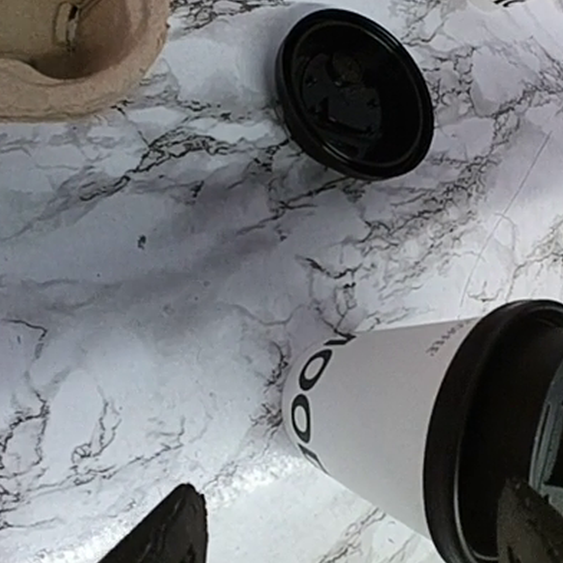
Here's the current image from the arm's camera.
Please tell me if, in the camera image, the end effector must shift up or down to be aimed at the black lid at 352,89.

Up.

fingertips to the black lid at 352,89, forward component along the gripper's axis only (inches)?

Approx. 7.7 inches.

